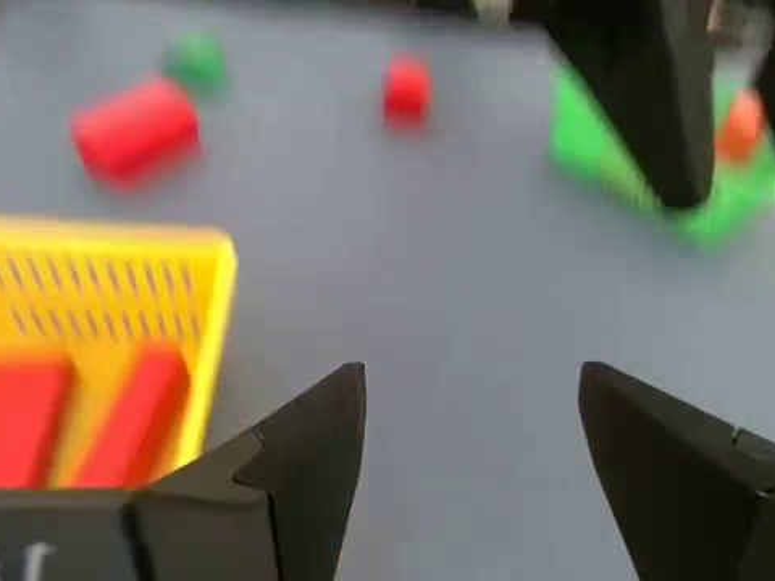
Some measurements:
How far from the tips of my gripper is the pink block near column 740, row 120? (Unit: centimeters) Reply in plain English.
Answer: Measured from the fingertips, the pink block near column 740, row 120 is 32.9 centimeters away.
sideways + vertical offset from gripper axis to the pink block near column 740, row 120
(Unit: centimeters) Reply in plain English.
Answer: To line the gripper up with the pink block near column 740, row 120 in its own frame, it should move 19.6 centimeters to the right and 4.3 centimeters up.
